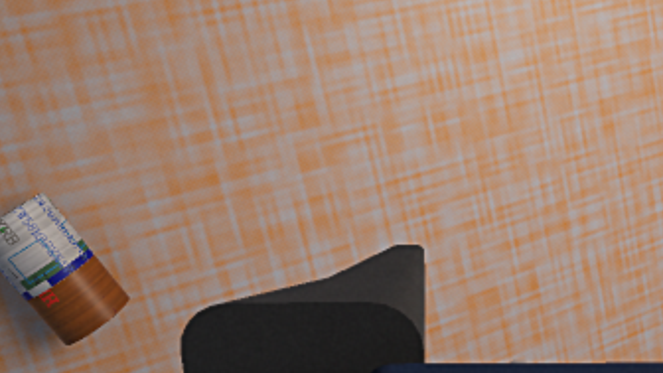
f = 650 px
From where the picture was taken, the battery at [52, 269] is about 29.1 cm away.
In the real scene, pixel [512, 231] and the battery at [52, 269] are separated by 24.1 cm, point to point.
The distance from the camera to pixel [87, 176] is 32.2 cm.
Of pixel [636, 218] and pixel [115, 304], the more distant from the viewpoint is pixel [636, 218].
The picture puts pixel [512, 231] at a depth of 37.9 cm.
